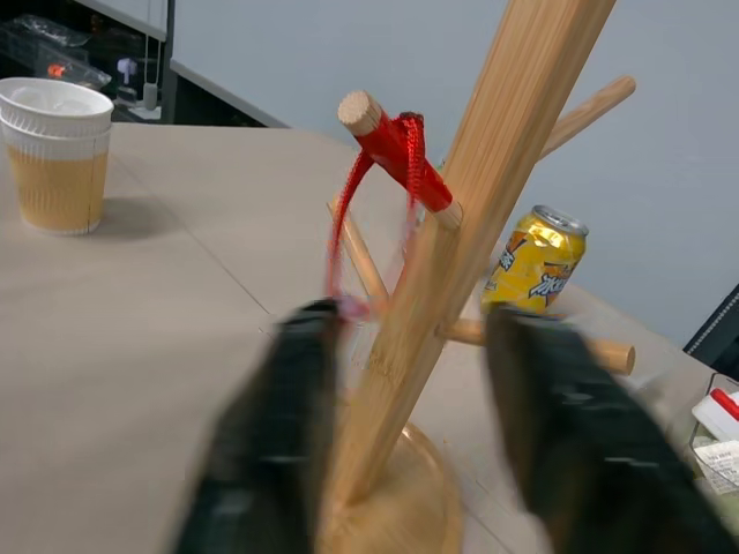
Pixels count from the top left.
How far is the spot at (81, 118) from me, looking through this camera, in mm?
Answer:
The camera is 310 millimetres from the spot at (81, 118).
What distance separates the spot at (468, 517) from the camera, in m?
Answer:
Looks like 0.25 metres.
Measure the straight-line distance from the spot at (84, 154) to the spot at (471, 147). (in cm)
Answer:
Best guess: 30 centimetres.
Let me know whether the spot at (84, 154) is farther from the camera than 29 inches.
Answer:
no
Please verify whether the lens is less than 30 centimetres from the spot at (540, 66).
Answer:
yes
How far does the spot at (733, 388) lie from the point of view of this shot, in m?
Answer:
Around 0.47 metres.
